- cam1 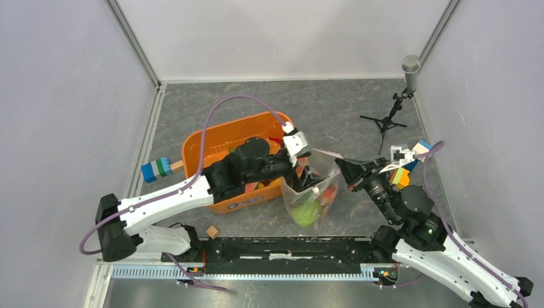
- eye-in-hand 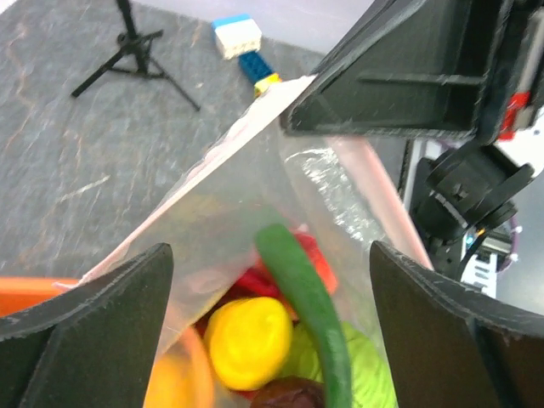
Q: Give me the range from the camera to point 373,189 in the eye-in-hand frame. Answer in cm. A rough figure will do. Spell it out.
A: seventeen centimetres
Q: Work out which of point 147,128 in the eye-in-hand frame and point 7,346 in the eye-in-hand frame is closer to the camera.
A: point 7,346 in the eye-in-hand frame
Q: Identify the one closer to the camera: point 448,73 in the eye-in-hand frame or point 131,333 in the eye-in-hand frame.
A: point 131,333 in the eye-in-hand frame
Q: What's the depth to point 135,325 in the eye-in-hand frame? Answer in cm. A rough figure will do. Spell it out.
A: eleven centimetres
